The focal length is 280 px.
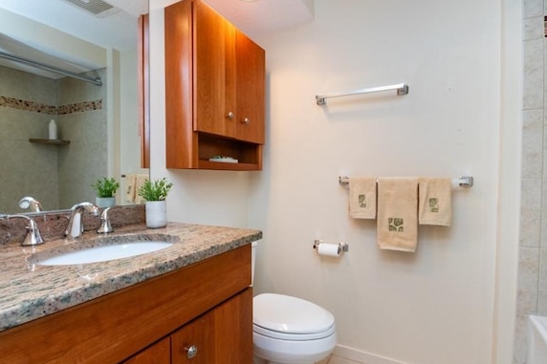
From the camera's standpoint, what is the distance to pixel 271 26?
1898mm

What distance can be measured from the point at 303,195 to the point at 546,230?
3.86 ft

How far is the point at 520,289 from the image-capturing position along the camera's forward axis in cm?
126

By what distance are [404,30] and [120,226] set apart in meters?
1.76

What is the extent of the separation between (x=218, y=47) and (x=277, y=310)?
1343 mm

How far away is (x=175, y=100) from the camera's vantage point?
1.31 m

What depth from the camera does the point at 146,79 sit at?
133 centimetres

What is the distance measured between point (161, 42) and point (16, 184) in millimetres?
857

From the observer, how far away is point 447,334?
4.81ft

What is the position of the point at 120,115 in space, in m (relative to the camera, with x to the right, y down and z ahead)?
(-0.68, -0.29, 1.25)

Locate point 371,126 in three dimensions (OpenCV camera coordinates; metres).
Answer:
(0.57, -0.32, 1.64)

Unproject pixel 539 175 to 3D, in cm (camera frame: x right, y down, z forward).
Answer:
(116, -3, 123)

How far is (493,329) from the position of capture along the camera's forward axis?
137 centimetres

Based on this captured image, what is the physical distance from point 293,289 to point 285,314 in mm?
542

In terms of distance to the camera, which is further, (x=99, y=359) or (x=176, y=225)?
(x=176, y=225)

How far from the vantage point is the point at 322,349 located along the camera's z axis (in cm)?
121

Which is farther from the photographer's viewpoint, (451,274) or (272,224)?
(272,224)

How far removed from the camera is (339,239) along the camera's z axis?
1.73 meters

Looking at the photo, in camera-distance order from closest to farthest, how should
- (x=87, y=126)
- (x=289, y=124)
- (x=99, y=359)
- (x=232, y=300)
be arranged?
(x=99, y=359), (x=232, y=300), (x=87, y=126), (x=289, y=124)

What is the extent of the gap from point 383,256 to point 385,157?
1.87 feet

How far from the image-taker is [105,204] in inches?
46.0

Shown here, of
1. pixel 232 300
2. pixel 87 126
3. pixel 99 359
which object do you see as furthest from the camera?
pixel 87 126
